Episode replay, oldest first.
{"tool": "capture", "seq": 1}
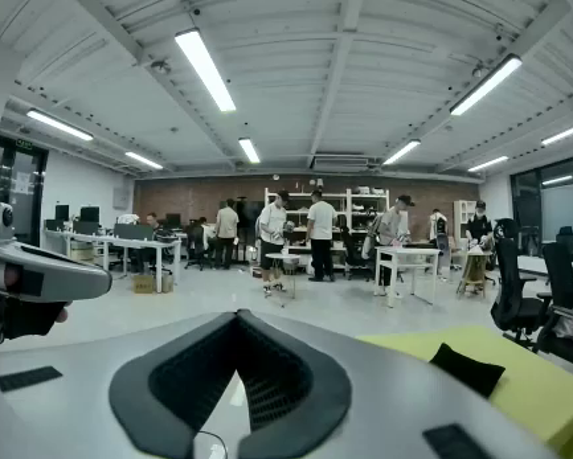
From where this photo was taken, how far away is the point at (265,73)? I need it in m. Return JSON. {"estimate_m": 1.99}
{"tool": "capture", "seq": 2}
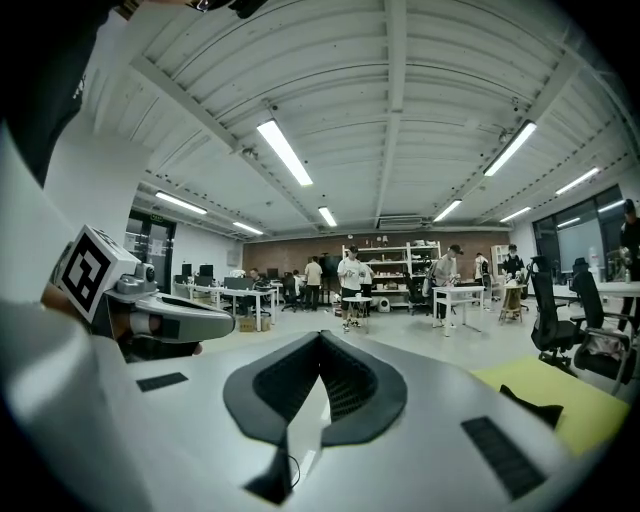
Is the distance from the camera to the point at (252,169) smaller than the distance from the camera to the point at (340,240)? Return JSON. {"estimate": true}
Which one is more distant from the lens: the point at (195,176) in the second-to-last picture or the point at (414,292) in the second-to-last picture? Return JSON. {"estimate": "point at (195,176) in the second-to-last picture"}
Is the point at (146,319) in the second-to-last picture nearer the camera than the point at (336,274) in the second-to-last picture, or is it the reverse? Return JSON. {"estimate": "point at (146,319) in the second-to-last picture"}
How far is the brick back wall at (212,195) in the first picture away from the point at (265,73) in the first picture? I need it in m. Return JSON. {"estimate_m": 3.20}
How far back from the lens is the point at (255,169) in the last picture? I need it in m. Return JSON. {"estimate_m": 2.12}
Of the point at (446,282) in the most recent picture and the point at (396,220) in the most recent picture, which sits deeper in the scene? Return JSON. {"estimate": "point at (396,220) in the most recent picture"}
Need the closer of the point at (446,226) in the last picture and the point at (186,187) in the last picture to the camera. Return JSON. {"estimate": "point at (186,187) in the last picture"}
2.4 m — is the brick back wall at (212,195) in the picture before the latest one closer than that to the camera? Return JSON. {"estimate": false}
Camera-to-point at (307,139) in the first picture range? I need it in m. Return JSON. {"estimate_m": 3.94}
